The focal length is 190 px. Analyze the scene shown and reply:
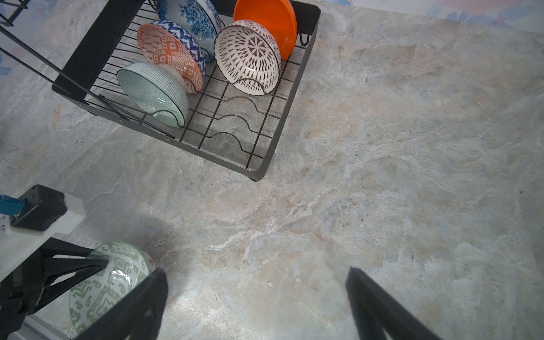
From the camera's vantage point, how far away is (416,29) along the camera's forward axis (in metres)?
0.358

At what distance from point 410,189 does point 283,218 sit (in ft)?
0.659

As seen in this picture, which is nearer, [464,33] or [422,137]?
[422,137]

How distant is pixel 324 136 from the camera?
32.9cm

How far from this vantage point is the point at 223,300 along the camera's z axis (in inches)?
11.24

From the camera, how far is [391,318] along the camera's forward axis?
64mm

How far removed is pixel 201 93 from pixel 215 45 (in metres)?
0.083

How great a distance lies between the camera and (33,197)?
7.44 inches

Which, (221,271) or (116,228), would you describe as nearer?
(221,271)

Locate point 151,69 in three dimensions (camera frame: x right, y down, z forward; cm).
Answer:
(-15.0, -13.4, 27.1)

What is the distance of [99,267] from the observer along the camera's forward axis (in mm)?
267

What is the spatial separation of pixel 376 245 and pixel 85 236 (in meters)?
0.483

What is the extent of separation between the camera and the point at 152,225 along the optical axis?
0.327 metres

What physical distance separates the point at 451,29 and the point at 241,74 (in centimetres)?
39.3

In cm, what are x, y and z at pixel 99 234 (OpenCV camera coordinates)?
(-27.7, 10.6, 33.4)

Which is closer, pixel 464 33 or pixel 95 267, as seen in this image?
pixel 95 267

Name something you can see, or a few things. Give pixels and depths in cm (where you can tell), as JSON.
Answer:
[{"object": "grey-green geometric bowl", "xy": [100, 282], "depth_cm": 27.3}, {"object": "black wire dish rack", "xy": [94, 44]}]

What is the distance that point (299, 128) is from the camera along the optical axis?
33.8cm
